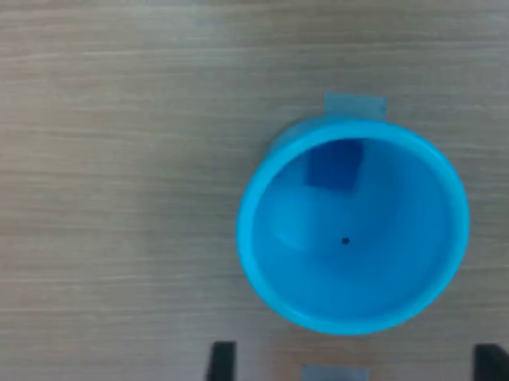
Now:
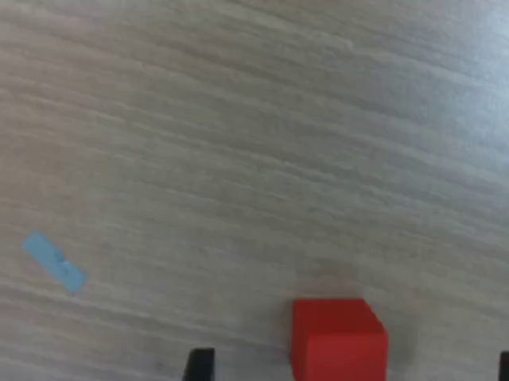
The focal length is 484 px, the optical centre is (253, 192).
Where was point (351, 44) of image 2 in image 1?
out of view
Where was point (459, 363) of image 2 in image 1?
out of view
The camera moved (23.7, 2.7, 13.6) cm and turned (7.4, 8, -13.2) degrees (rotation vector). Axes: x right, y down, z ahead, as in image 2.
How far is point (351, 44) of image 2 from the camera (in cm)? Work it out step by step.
Same point in image 1: out of view, so can't triangulate
Estimated depth ≈ 15.4 cm
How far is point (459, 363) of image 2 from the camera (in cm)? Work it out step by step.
Same point in image 1: out of view, so can't triangulate
Estimated depth ≈ 17.9 cm
